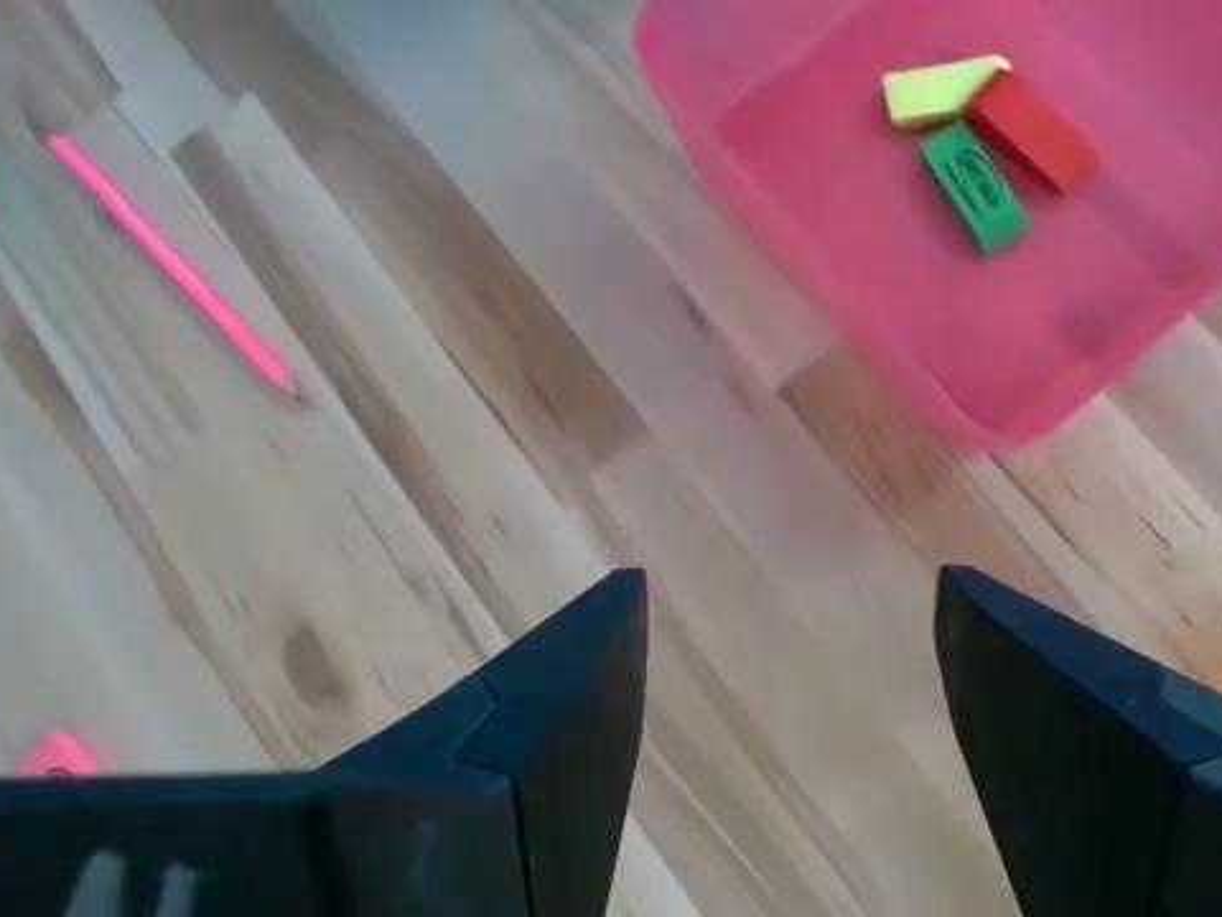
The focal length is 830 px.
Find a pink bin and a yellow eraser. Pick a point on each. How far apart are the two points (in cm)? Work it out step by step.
Pink bin: pixel (1218, 233), depth ≈ 30.0 cm
Yellow eraser: pixel (943, 95), depth ≈ 31.1 cm
Offset in the image plane ≈ 11.2 cm
Depth offset = 31.1 - 30.0 = 1.1 cm
Total distance = √(offset in the image plane² + depth offset²) = √(11.2² + 1.1²) = 11.3 cm
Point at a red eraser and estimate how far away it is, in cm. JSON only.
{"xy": [1032, 128], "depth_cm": 30.2}
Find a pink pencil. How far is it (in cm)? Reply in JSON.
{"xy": [169, 255], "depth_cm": 34.0}
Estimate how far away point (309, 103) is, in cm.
35.1
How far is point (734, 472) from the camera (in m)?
0.30
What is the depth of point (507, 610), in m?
0.30
